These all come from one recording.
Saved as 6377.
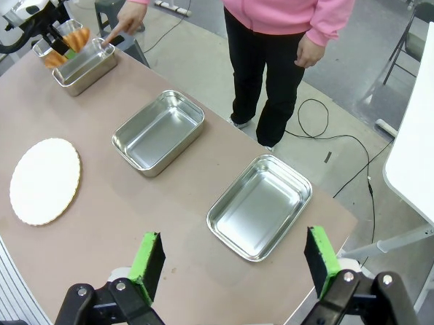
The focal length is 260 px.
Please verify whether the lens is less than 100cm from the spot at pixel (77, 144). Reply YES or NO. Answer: YES.
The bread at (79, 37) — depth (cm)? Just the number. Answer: 55
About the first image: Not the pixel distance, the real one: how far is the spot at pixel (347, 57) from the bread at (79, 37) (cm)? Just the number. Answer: 216
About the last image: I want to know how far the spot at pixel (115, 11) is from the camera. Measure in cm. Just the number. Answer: 181
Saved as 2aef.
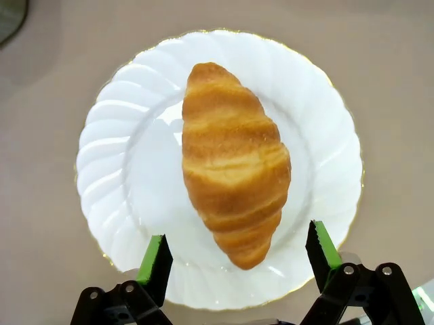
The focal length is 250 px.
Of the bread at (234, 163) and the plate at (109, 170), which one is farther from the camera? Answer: plate
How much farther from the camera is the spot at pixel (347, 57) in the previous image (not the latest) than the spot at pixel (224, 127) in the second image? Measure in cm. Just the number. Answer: 184
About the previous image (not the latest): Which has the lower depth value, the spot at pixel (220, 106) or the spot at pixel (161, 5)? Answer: spot at pixel (220, 106)
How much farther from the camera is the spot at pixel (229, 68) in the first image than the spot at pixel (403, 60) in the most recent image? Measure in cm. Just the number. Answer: 176
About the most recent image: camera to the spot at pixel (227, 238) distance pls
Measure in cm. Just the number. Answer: 16
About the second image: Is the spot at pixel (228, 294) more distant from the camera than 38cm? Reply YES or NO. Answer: NO.
